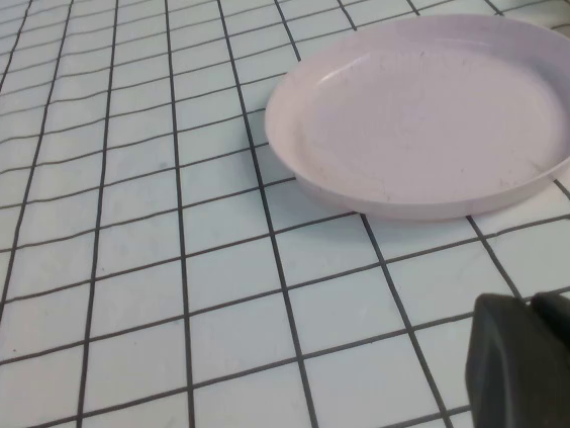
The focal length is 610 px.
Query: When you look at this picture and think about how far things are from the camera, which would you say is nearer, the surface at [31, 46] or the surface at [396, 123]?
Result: When the surface at [31, 46] and the surface at [396, 123] are compared by distance to the camera, the closer is the surface at [396, 123].
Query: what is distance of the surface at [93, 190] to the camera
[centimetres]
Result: The distance from the camera to the surface at [93, 190] is 38.4 centimeters.
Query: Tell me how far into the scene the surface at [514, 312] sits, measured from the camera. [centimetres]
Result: The camera's distance to the surface at [514, 312] comes out to 10.1 centimeters.
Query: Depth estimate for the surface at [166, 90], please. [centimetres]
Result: From where the picture was taken, the surface at [166, 90] is about 45.6 centimeters away.
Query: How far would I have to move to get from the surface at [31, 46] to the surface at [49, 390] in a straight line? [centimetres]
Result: As the crow flies, the surface at [31, 46] to the surface at [49, 390] is 38.9 centimeters.
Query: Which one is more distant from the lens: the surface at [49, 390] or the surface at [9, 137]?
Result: Measured from the camera, the farther of the surface at [49, 390] and the surface at [9, 137] is the surface at [9, 137].
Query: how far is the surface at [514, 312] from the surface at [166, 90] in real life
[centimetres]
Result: As the crow flies, the surface at [166, 90] to the surface at [514, 312] is 39.2 centimeters.
